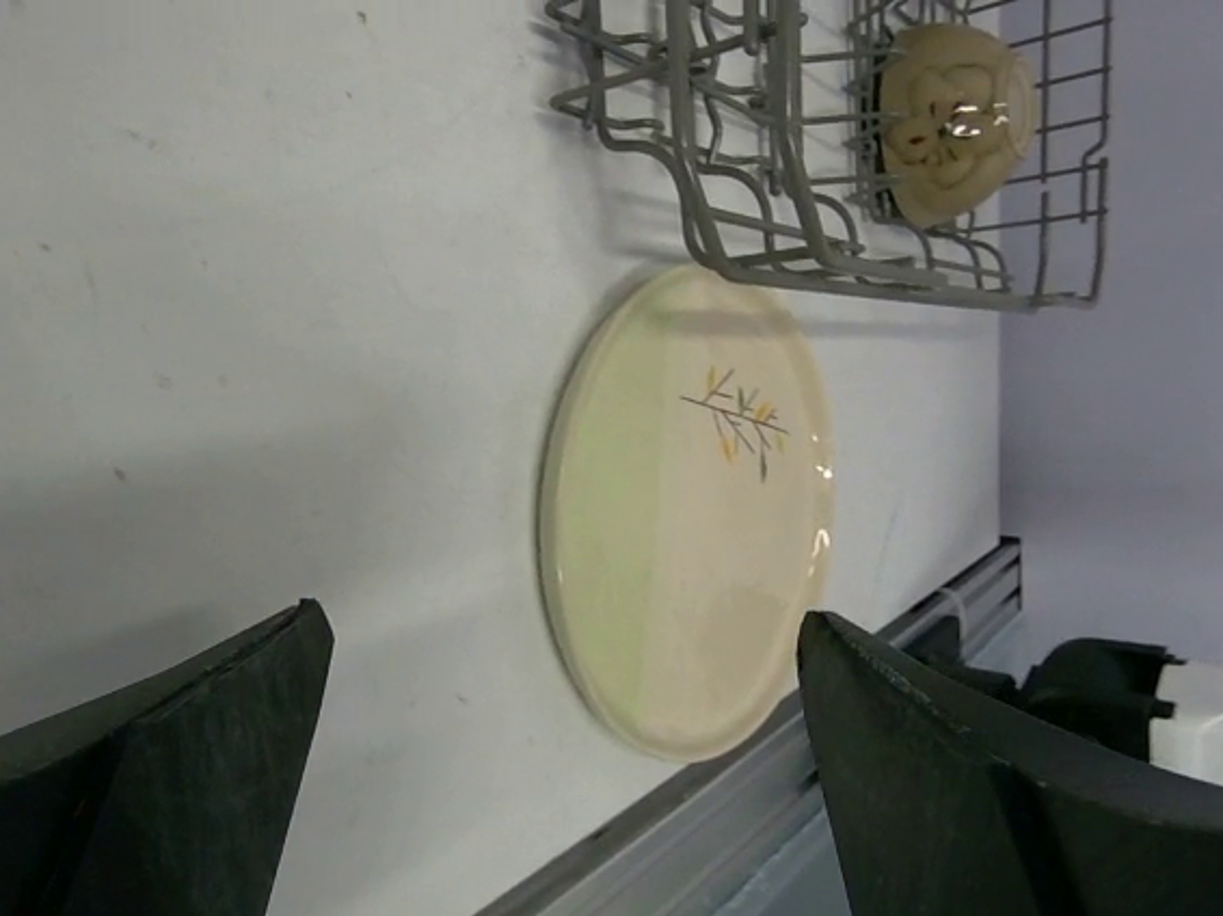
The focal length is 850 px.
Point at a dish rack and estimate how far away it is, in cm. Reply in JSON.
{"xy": [796, 128], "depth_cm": 22.6}
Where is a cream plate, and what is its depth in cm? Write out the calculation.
Position in the image: (686, 502)
Edges: (686, 268), (686, 759)
Apparent span = 759 - 268 = 491 px
Actual span: about 20.7 cm
Distance = focal length * actual span / apparent span = 850 * 20.7 / 491 = 35.8 cm
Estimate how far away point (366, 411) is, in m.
0.241
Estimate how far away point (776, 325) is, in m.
0.407
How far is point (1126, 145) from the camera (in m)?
0.640
